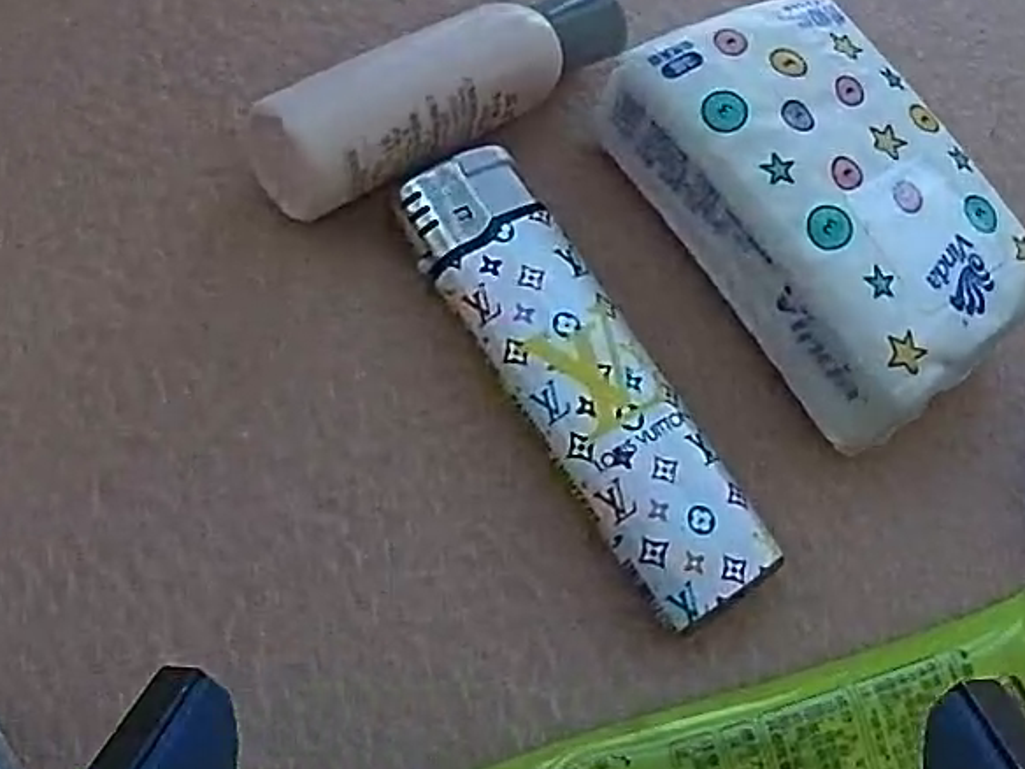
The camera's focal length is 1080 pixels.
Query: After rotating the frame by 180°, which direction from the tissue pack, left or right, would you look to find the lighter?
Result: Right
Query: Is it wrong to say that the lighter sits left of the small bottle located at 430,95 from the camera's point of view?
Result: Yes
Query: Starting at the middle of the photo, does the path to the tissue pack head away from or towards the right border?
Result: Towards
